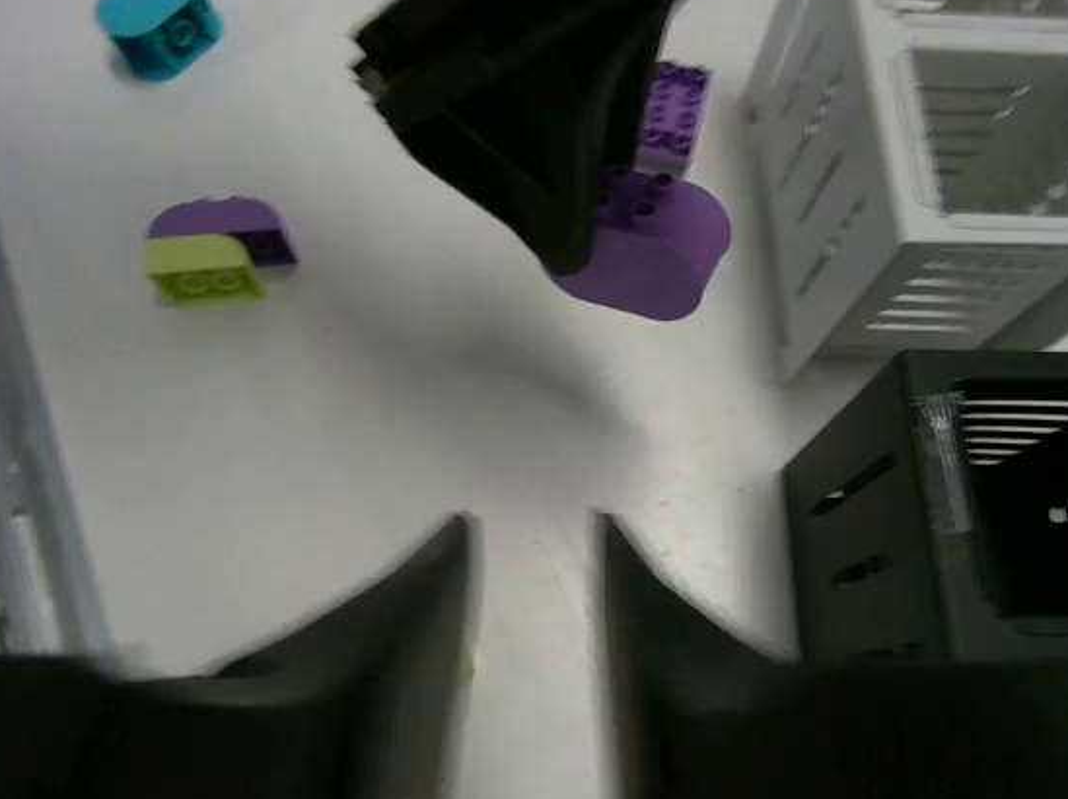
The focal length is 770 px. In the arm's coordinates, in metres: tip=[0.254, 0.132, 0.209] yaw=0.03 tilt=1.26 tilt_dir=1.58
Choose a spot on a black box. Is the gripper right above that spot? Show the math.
Black box: at (1008, 553)
Where the gripper would land: (522, 647)
Offset right in the picture: about 0.213 m
Offset up in the picture: about 0.041 m
Picture right, in the arm's axes = (cos(yaw), sin(yaw)) = (cos(0.03), sin(0.03)) = (1.000, 0.030)
Picture up, in the arm's axes = (-sin(yaw), cos(yaw)) = (-0.030, 1.000)
Move = offset right * picture right + offset up * picture up = 0.213 * (1.000, 0.030) + 0.041 * (-0.030, 1.000) = (0.212, 0.047) m
New position = tip + move = (0.254, 0.132) + (0.212, 0.047) = (0.466, 0.179) m
Length of the move = sqrt(0.212^2 + 0.047^2) = 0.217 m
Lined up (within 0.02 m)? 0.217 >= 0.02, so no
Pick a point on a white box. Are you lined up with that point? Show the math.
White box: at (969, 193)
Where the gripper would land: (522, 647)
Offset right in the picture: about 0.206 m
Offset up in the picture: about 0.208 m
Picture right, in the arm's axes = (cos(yaw), sin(yaw)) = (cos(0.03), sin(0.03)) = (1.000, 0.030)
Picture up, in the arm's axes = (-sin(yaw), cos(yaw)) = (-0.030, 1.000)
Move = offset right * picture right + offset up * picture up = 0.206 * (1.000, 0.030) + 0.208 * (-0.030, 1.000) = (0.200, 0.214) m
New position = tip + move = (0.254, 0.132) + (0.200, 0.214) = (0.454, 0.346) m
Length of the move = sqrt(0.200^2 + 0.214^2) = 0.293 m
Lined up (within 0.02 m)? 0.293 >= 0.02, so no
